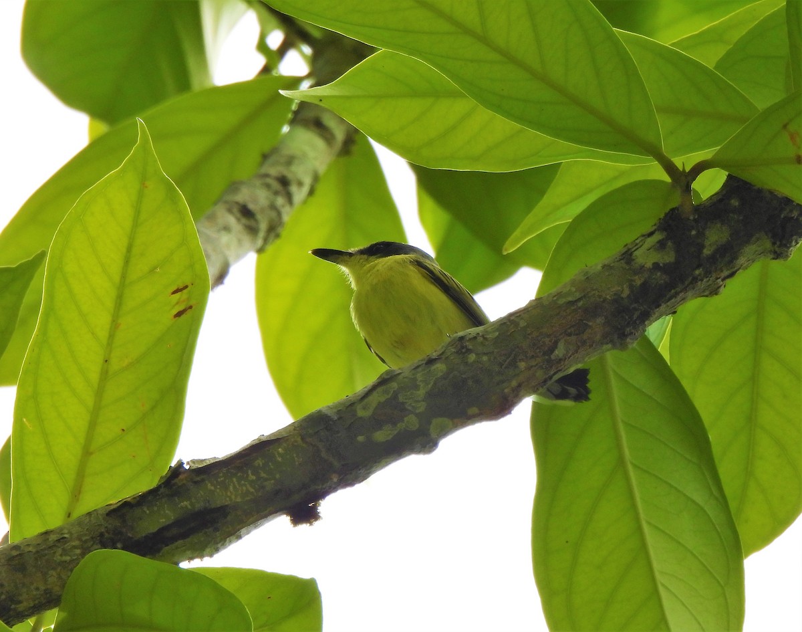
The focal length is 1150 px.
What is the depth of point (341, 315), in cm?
53.1
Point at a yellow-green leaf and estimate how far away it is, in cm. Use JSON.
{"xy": [107, 347], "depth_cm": 33.0}
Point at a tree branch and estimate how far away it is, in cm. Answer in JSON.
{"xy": [281, 170], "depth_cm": 44.1}
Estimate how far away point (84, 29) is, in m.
0.483
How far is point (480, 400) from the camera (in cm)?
31.4
